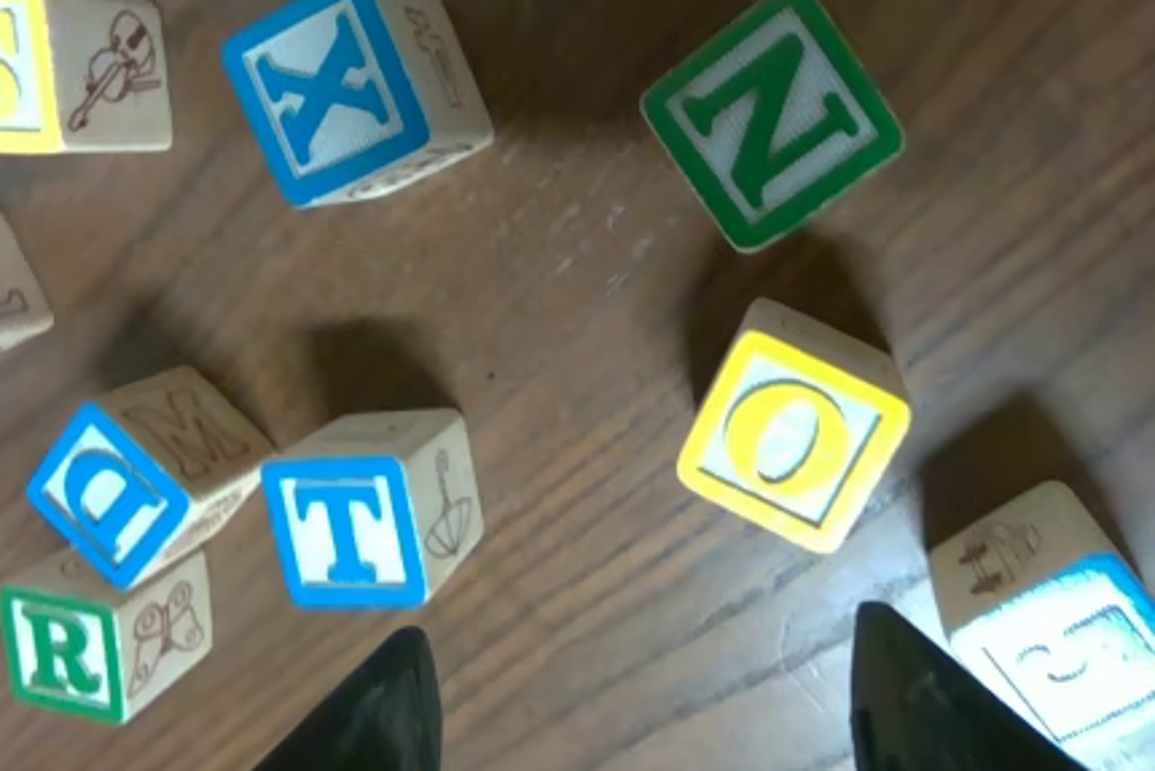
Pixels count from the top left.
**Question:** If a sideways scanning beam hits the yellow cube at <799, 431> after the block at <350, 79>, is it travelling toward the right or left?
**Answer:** right

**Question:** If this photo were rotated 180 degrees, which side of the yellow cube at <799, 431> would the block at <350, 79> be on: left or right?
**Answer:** right

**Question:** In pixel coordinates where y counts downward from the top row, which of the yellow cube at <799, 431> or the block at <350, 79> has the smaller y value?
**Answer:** the block

